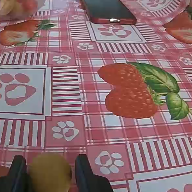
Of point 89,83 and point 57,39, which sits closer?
point 89,83

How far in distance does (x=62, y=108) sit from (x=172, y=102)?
0.338ft

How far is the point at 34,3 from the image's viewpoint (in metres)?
0.28

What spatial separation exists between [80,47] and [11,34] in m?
0.10

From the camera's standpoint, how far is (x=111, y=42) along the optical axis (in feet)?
0.83

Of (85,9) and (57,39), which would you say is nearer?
(57,39)

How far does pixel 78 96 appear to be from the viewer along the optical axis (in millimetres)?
173

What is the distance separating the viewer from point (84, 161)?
10.6cm

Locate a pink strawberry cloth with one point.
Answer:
(15, 95)

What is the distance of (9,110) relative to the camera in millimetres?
152

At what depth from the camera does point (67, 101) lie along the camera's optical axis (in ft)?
0.55

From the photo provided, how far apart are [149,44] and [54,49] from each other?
0.13 m

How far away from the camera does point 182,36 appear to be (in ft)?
0.93

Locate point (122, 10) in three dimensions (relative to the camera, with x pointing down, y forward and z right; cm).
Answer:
(-14.6, 32.2, 5.1)

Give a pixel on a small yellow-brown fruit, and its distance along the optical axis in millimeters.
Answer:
[50,176], 100 millimeters

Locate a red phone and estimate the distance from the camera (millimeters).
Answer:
[107, 8], 325 millimeters

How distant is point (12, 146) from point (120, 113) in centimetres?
8.9

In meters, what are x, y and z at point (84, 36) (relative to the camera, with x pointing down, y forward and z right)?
(-0.079, 0.259, -0.013)

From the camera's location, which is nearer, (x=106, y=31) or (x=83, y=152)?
(x=83, y=152)

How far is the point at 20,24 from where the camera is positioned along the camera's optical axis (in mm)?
275
